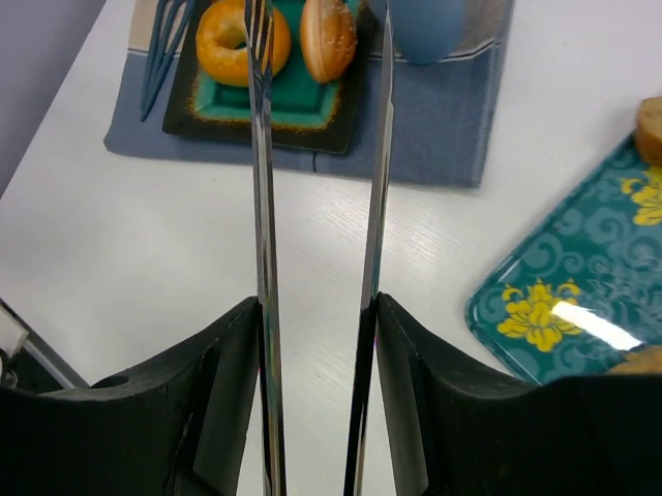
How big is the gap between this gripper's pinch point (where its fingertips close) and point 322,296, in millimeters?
222

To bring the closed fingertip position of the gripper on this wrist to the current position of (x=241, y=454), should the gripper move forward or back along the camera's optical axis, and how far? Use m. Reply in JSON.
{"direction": "back", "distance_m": 0.035}

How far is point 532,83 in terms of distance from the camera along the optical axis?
338 millimetres

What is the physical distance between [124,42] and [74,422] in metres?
0.557

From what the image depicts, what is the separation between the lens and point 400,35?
325mm

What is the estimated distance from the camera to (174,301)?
0.417 metres

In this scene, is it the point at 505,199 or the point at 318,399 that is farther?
the point at 318,399

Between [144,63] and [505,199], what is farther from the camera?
[144,63]

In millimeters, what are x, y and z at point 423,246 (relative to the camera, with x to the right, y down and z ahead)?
(77, -4, 348)

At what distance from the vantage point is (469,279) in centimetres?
33.4

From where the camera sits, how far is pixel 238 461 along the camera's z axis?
110mm

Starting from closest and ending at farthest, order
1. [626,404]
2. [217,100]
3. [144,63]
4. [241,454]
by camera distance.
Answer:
[626,404] → [241,454] → [217,100] → [144,63]

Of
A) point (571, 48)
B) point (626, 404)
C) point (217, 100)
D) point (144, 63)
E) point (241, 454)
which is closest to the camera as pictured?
point (626, 404)

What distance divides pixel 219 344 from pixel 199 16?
43.7 centimetres

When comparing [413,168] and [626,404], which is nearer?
[626,404]

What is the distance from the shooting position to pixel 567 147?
0.324m

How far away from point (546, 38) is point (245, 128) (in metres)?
0.275

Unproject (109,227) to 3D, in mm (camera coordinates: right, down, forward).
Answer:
(-250, -26, 454)

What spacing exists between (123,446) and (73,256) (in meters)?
0.490

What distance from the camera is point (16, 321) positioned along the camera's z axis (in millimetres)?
472

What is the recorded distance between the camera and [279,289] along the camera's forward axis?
15.10 inches

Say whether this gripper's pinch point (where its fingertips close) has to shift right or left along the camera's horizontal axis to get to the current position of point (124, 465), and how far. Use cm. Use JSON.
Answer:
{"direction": "left", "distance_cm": 2.4}

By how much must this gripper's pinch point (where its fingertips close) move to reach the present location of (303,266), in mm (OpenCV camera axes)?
(-22, -5, 230)

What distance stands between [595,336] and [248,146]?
0.337m

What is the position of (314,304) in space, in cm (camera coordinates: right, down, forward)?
(-1.6, 4.8, 37.1)

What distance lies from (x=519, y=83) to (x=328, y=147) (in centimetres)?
17.0

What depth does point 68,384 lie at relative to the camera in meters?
0.434
